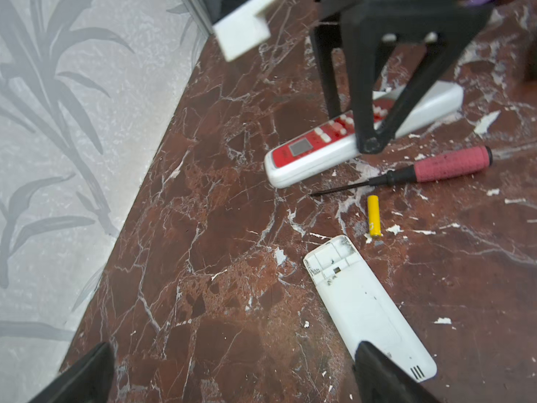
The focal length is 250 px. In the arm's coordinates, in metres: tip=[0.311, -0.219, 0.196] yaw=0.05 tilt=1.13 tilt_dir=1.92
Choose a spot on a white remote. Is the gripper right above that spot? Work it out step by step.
White remote: pixel (368, 319)
Going straight down, the gripper lands at: (339, 374)
Error right in the image ≈ 0.037 m
Error up in the image ≈ 0.037 m
Image right, in the arm's axes = (cos(yaw), sin(yaw)) = (cos(0.05), sin(0.05)) = (0.999, 0.050)
Image up, in the arm's axes = (-sin(yaw), cos(yaw)) = (-0.050, 0.999)
Move = error right × image right + error up × image up = 0.037 × (0.999, 0.050) + 0.037 × (-0.050, 0.999) = (0.035, 0.039) m
New position = tip + move = (0.311, -0.219) + (0.035, 0.039) = (0.346, -0.180) m
Distance to move = √(0.035² + 0.039²) = 0.052 m
Lined up (within 0.02 m)? 0.052 ≥ 0.02, so no
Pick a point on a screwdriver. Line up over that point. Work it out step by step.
Screwdriver: pixel (463, 162)
Going straight down, the gripper lands at: (339, 374)
Error right in the image ≈ 0.150 m
Error up in the image ≈ 0.149 m
Image right, in the arm's axes = (cos(yaw), sin(yaw)) = (cos(0.05), sin(0.05)) = (0.999, 0.050)
Image up, in the arm's axes = (-sin(yaw), cos(yaw)) = (-0.050, 0.999)
Move = error right × image right + error up × image up = 0.150 × (0.999, 0.050) + 0.149 × (-0.050, 0.999) = (0.142, 0.156) m
New position = tip + move = (0.311, -0.219) + (0.142, 0.156) = (0.453, -0.063) m
Distance to move = √(0.142² + 0.156²) = 0.211 m
Already lined up (within 0.02 m)? 0.211 ≥ 0.02, so no
